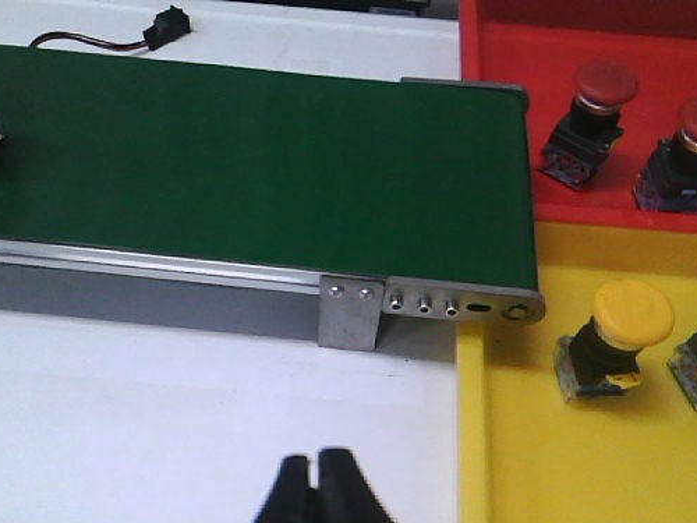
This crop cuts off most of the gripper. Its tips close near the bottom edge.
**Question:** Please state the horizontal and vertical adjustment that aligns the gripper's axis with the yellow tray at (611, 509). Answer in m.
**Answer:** 0.148 right; 0.144 down

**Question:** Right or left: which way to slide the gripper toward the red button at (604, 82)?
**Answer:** right

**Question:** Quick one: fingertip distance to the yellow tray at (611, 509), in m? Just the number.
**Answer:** 0.287

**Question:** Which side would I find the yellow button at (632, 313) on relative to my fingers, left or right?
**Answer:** right

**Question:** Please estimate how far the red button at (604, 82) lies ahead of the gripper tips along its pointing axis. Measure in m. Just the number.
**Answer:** 0.340

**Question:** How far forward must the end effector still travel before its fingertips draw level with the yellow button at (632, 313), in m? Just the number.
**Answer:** 0.209

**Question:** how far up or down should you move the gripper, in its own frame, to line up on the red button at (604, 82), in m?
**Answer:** 0.058 up

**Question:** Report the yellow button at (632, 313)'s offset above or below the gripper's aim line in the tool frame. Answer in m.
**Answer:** 0.041 down

